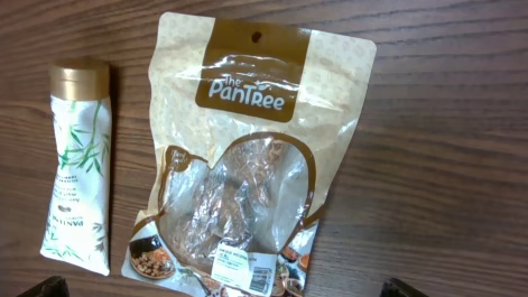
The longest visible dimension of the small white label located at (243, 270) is 4.8 centimeters.
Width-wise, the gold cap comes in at 4.5 centimeters.
